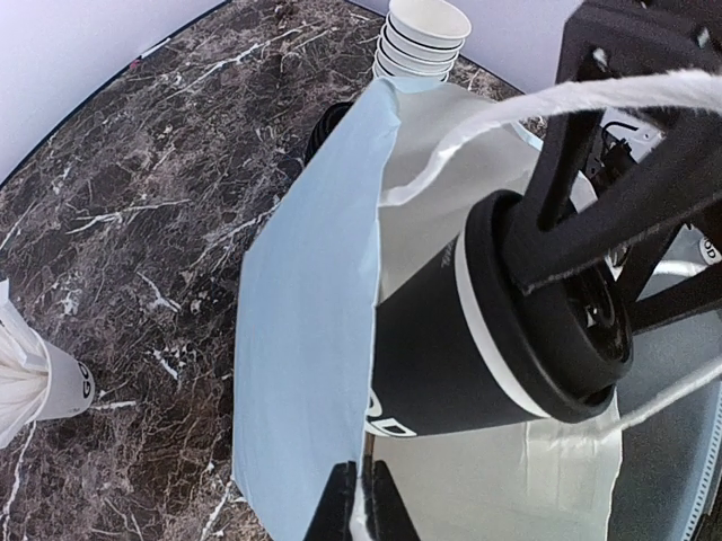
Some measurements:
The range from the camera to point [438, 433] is 0.15 m.
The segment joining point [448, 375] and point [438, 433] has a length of 0.05 m.
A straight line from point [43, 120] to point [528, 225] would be 0.65 m long.
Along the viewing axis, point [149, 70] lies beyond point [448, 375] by 0.38 m.
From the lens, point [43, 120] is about 0.43 m away.
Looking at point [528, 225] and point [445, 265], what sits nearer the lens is point [528, 225].
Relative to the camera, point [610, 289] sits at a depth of 0.11 m.
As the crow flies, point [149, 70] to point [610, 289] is 0.65 m.
